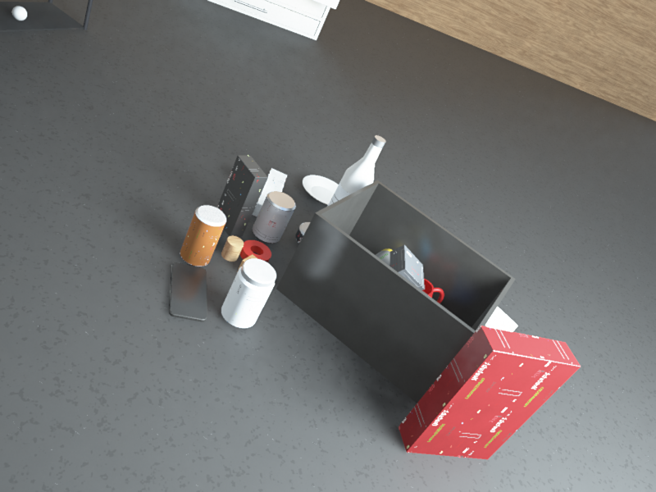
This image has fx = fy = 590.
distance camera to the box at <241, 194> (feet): 4.4
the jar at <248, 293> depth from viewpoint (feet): 3.7
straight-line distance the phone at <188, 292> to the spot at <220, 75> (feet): 3.8
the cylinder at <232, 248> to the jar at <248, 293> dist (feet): 0.7
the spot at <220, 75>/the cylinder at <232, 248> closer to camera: cylinder at <232, 248>
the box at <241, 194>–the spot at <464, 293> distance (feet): 1.9
